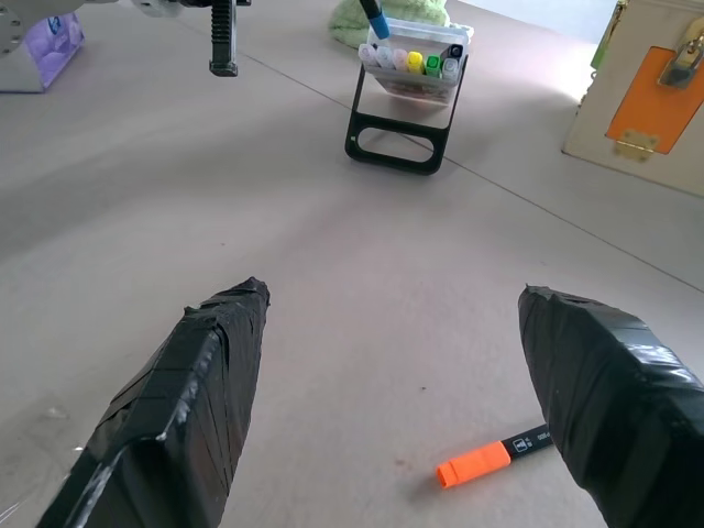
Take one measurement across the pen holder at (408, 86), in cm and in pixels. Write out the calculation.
True span ≈ 10.1 cm
Edges: (391, 168), (422, 25)
Span in the image = √((422 - 391)² + (168 - 25)²) = 146 px
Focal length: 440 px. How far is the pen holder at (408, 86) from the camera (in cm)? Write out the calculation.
Depth = focal length × true span / span in the image = 440 × 10.1 / 146 = 30.4 cm
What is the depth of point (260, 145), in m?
0.35
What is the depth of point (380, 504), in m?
0.18
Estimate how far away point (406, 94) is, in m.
0.36
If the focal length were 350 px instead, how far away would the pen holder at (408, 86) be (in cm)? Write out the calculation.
Depth = focal length × true span / span in the image = 350 × 10.1 / 146 = 24.2 cm
